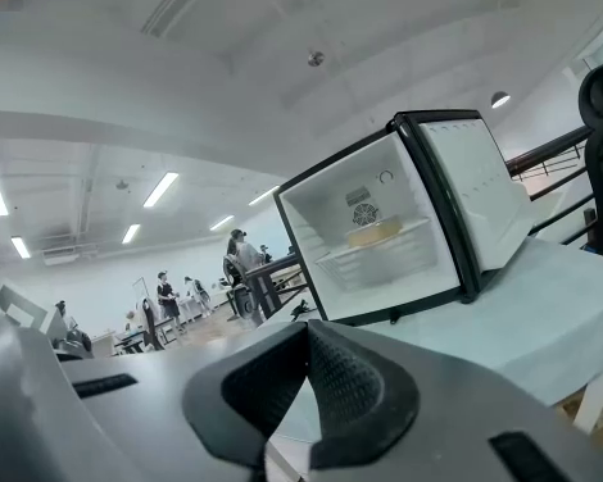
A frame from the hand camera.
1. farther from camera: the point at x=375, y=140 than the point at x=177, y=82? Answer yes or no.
No
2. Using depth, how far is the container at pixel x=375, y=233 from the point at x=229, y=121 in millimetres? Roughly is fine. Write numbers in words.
Two thousand six millimetres
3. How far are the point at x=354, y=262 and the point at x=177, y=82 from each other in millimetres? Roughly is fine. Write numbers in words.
Two thousand twenty-eight millimetres
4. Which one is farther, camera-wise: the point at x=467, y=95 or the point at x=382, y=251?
The point at x=467, y=95
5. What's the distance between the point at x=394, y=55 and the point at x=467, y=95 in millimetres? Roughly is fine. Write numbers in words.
Two thousand four hundred seventy millimetres
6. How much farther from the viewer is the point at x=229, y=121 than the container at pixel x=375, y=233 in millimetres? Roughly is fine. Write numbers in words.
One thousand two hundred sixty-one millimetres
